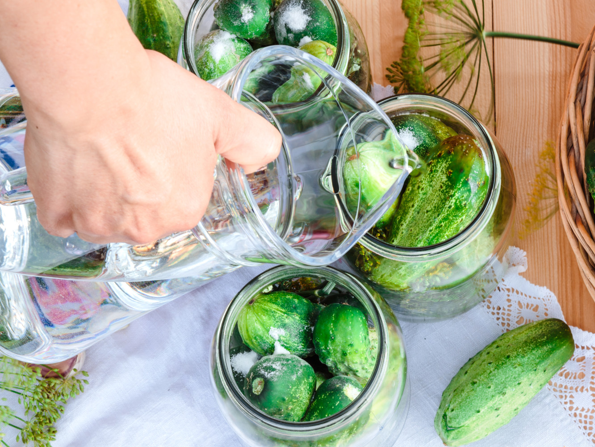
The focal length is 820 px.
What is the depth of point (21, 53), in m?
0.274
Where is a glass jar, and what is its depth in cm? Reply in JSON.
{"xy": [456, 255], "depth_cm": 42.7}
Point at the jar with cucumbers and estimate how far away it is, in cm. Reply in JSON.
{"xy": [438, 214], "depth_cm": 41.3}
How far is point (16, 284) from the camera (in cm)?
40.2
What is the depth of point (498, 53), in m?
0.526
